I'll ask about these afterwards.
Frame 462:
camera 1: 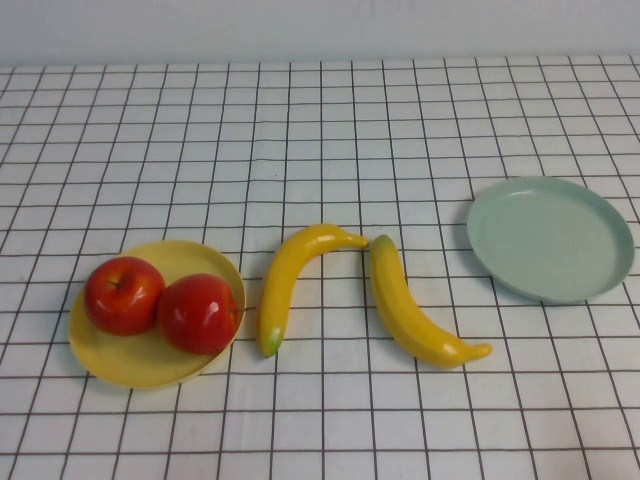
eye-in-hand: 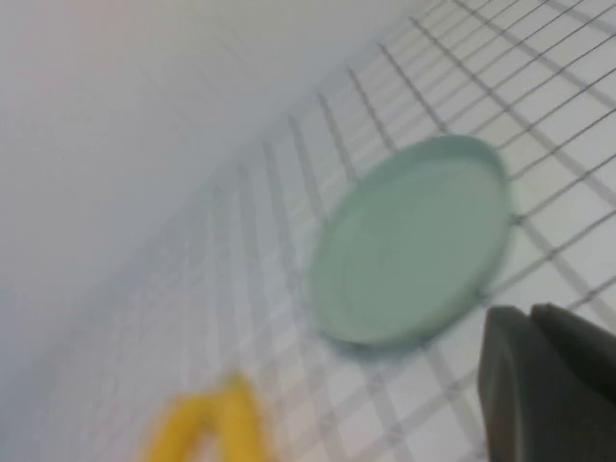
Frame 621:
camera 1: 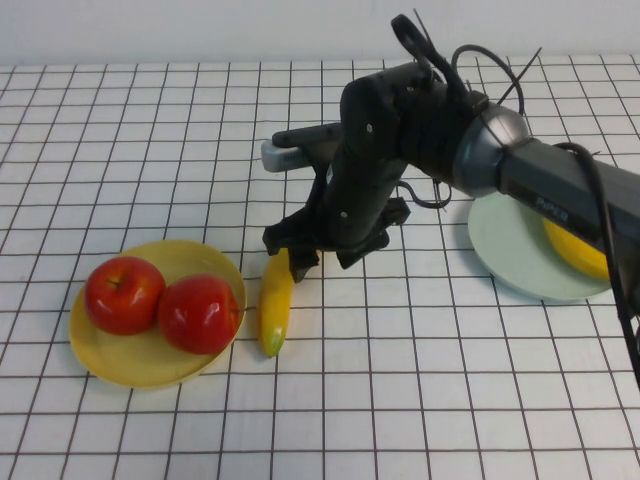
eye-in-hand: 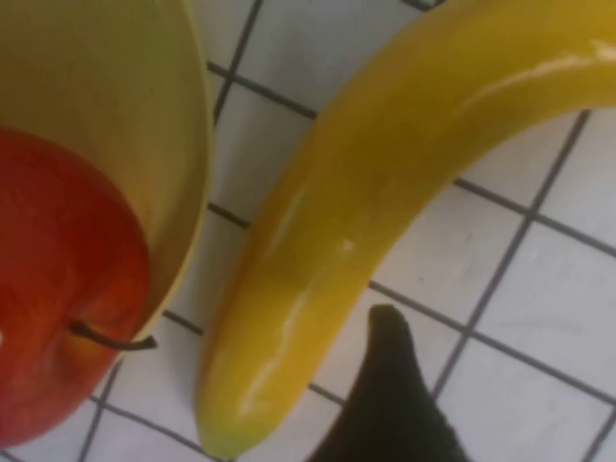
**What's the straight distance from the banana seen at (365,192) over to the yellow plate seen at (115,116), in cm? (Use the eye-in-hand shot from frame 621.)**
9.3 centimeters

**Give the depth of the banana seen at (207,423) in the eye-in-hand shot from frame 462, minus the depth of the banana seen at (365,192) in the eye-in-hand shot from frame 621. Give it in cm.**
35.1 centimeters

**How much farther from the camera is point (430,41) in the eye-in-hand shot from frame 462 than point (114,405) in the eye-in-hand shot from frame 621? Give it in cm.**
42.3 centimeters

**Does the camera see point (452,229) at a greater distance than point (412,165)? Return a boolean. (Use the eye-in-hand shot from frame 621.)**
True

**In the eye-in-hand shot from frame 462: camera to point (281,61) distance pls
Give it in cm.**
71.9 centimeters

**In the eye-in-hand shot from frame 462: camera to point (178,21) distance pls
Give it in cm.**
67.9 centimeters

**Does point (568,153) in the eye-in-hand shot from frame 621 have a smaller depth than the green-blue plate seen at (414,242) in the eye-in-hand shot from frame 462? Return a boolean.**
True

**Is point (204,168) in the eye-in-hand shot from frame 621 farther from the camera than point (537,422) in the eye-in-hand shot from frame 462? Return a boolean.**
True

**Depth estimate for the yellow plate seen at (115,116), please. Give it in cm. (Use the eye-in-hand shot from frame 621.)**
18.9 centimeters

